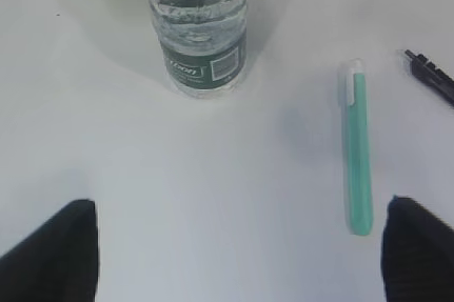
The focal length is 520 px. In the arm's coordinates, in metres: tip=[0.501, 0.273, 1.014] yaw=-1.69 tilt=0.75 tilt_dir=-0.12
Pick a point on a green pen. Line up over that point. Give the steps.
Green pen: at (359, 184)
Going straight down, the gripper lands at: (234, 283)
Error right in the picture: about 0.086 m
Error up in the picture: about 0.064 m
Picture right, in the arm's axes = (cos(yaw), sin(yaw)) = (cos(-1.69), sin(-1.69)) = (-0.119, -0.993)
Picture up, in the arm's axes = (-sin(yaw), cos(yaw)) = (0.993, -0.119)
Move = error right * picture right + error up * picture up = 0.086 * (-0.119, -0.993) + 0.064 * (0.993, -0.119) = (0.053, -0.093) m
New position = tip + move = (0.501, 0.273) + (0.053, -0.093) = (0.554, 0.180) m
Length of the move = sqrt(0.053^2 + (-0.093)^2) = 0.107 m
Lined up already (within 0.02 m)? 0.107 >= 0.02, so no
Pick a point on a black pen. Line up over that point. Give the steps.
Black pen: at (422, 68)
Going straight down, the gripper lands at: (234, 283)
Error right in the picture: about 0.141 m
Error up in the picture: about 0.152 m
Picture right, in the arm's axes = (cos(yaw), sin(yaw)) = (cos(-1.69), sin(-1.69)) = (-0.119, -0.993)
Picture up, in the arm's axes = (-sin(yaw), cos(yaw)) = (0.993, -0.119)
Move = error right * picture right + error up * picture up = 0.141 * (-0.119, -0.993) + 0.152 * (0.993, -0.119) = (0.134, -0.158) m
New position = tip + move = (0.501, 0.273) + (0.134, -0.158) = (0.635, 0.115) m
Length of the move = sqrt(0.134^2 + (-0.158)^2) = 0.207 m
Lined up already (within 0.02 m)? 0.207 >= 0.02, so no
